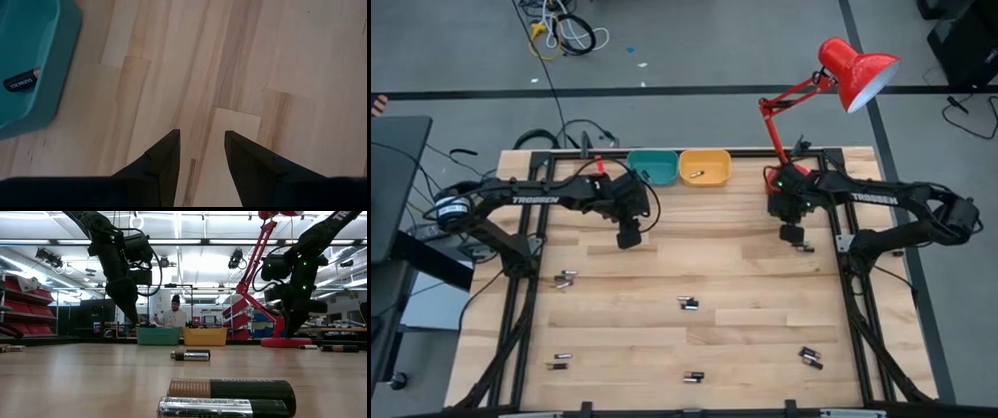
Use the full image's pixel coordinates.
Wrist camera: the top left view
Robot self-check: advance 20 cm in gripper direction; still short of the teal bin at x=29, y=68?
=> no
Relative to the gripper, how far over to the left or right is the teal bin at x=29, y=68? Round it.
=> 17 cm to the left
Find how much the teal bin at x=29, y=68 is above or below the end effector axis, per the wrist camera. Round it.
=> 3 cm up
